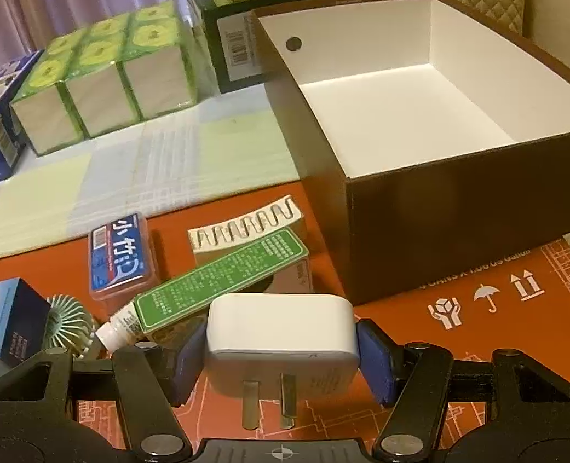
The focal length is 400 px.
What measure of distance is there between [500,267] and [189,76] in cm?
42.1

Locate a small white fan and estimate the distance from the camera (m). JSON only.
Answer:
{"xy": [66, 320], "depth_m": 0.268}

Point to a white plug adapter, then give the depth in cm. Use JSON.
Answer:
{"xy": [282, 334], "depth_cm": 12.2}

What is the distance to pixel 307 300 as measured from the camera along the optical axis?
0.13 metres

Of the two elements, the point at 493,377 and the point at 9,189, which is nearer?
the point at 493,377

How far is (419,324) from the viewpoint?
272 mm

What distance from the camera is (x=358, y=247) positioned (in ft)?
0.79

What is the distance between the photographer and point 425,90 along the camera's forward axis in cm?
48.3

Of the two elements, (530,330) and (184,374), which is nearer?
(184,374)

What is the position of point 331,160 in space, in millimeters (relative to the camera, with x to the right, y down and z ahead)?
(26, -40, 228)

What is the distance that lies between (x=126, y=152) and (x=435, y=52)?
0.43 meters

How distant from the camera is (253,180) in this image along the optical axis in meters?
0.40

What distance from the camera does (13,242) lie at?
1.258 feet

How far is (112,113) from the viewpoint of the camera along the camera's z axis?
0.49 metres

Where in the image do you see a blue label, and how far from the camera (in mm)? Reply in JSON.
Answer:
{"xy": [121, 258], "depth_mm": 310}

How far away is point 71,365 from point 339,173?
16.6 cm

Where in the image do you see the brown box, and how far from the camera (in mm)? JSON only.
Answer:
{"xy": [474, 184], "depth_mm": 223}

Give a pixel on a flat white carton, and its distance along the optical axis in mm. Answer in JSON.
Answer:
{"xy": [244, 227], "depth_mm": 300}

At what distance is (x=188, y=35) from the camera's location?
1.714 ft

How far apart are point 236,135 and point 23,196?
0.28m

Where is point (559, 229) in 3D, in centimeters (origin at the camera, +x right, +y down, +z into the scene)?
(23.0, -0.2, 28.9)

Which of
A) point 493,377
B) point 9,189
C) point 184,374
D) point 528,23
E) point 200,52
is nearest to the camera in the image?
point 493,377

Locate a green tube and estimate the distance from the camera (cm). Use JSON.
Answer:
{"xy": [217, 282], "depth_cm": 25.0}
